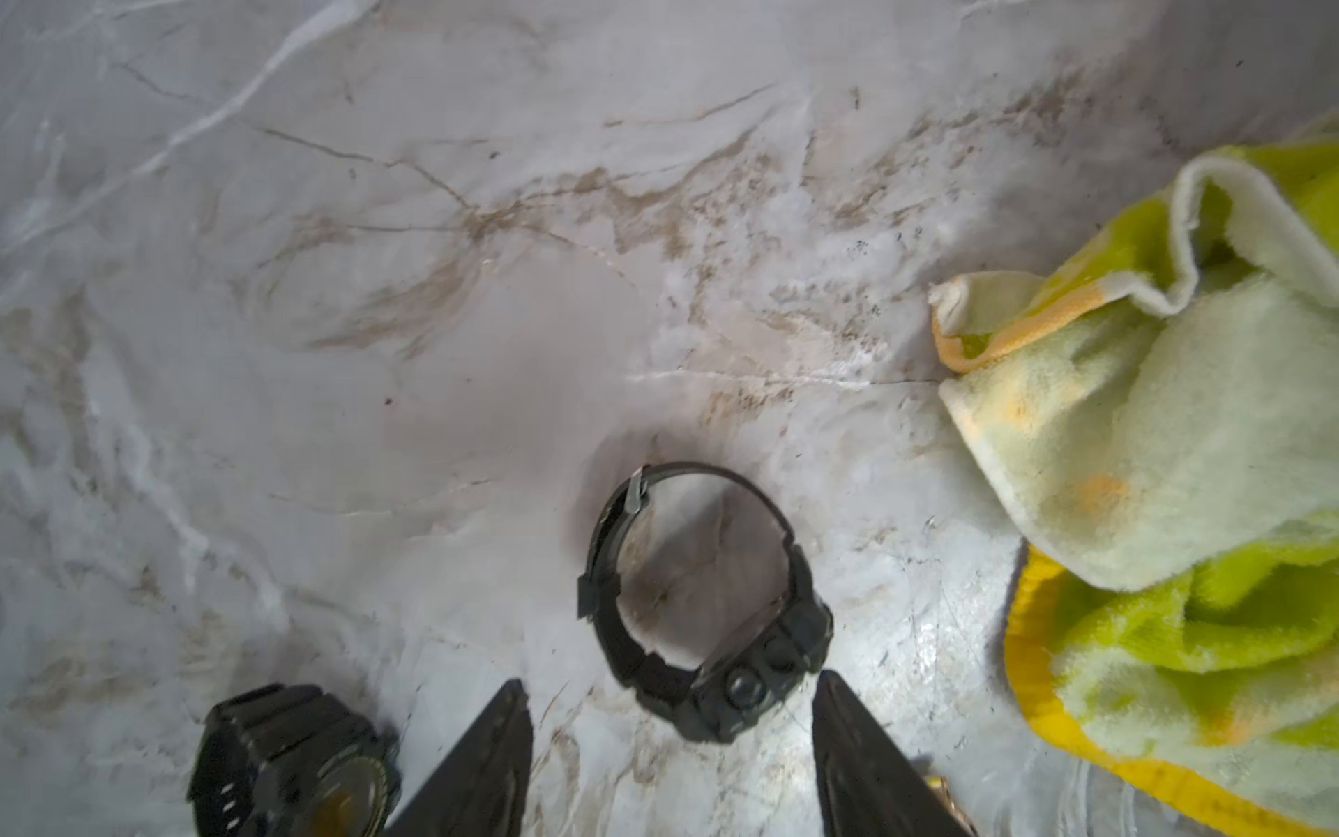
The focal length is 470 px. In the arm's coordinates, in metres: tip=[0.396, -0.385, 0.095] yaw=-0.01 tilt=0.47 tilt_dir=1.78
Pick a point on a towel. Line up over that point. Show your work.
Towel: at (1141, 399)
Where the gripper would land: (685, 575)
Error right in the picture ≈ 0.119 m
Error up in the picture ≈ 0.058 m
Picture right, in the arm's axes = (cos(yaw), sin(yaw)) = (cos(-0.01), sin(-0.01)) = (1.000, -0.010)
Picture up, in the arm's axes = (-sin(yaw), cos(yaw)) = (0.010, 1.000)
Move = error right × picture right + error up × picture up = 0.119 × (1.000, -0.010) + 0.058 × (0.010, 1.000) = (0.120, 0.057) m
Goal = tip + move = (0.396, -0.385) + (0.120, 0.057) = (0.516, -0.328) m
Length of the move = √(0.120² + 0.057²) = 0.133 m
Lined up to begin with (within 0.02 m)? 0.133 ≥ 0.02, so no
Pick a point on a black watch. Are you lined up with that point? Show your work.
Black watch: at (713, 702)
Where the gripper would land: (685, 575)
Error right in the picture ≈ 0.010 m
Error up in the picture ≈ -0.017 m
Picture right, in the arm's axes = (cos(yaw), sin(yaw)) = (cos(-0.01), sin(-0.01)) = (1.000, -0.010)
Picture up, in the arm's axes = (-sin(yaw), cos(yaw)) = (0.010, 1.000)
Move = error right × picture right + error up × picture up = 0.010 × (1.000, -0.010) + (-0.017) × (0.010, 1.000) = (0.010, -0.017) m
Goal = tip + move = (0.396, -0.385) + (0.010, -0.017) = (0.406, -0.402) m
Length of the move = √(0.010² + (-0.017)²) = 0.01972 m
Lined up (within 0.02 m)? 0.01972 < 0.02, so yes
